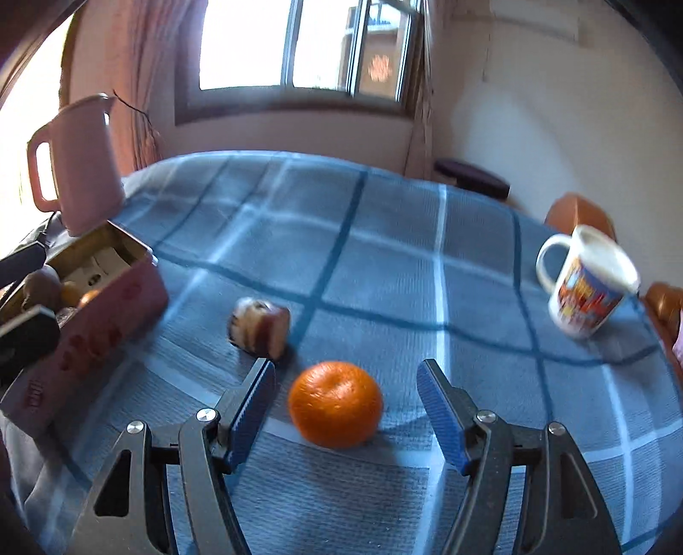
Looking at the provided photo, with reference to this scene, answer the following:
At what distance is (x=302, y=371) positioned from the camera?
0.520ft

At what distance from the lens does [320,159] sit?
12.56 inches

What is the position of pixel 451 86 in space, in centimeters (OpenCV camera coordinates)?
(94.4, -184.2, 162.5)

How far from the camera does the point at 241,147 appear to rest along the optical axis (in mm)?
1053

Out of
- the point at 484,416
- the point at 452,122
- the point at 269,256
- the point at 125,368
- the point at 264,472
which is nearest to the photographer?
the point at 484,416

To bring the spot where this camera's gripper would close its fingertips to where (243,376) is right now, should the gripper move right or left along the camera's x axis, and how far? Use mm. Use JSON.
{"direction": "left", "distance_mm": 64}

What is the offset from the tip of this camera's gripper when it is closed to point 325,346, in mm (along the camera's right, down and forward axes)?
(-14, -1, 46)

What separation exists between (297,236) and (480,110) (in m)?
2.344

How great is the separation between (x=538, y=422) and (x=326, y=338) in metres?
0.173

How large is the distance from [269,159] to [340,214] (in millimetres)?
148

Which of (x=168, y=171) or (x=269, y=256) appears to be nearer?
(x=269, y=256)

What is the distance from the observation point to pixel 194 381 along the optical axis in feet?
0.454

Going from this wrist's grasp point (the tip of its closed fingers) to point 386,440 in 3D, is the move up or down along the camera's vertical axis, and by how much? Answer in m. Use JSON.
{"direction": "down", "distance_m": 0.044}

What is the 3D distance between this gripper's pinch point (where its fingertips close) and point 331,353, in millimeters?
44

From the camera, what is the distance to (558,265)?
23.7 centimetres

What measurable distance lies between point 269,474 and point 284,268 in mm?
170

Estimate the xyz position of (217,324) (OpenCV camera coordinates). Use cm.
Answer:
(-9.2, 2.2, 17.4)

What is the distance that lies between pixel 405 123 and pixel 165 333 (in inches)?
88.17

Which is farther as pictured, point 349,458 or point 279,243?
point 279,243

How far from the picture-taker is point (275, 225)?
0.270 meters

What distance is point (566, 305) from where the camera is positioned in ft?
0.660

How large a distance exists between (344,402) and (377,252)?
0.178 m

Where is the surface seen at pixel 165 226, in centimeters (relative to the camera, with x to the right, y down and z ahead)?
(-23.2, -8.8, 27.3)

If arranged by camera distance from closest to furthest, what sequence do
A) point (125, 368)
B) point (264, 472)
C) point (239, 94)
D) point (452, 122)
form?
1. point (264, 472)
2. point (125, 368)
3. point (239, 94)
4. point (452, 122)

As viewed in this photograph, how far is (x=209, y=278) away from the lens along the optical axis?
0.673 feet

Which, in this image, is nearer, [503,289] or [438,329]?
[438,329]

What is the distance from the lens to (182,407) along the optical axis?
12.4 centimetres
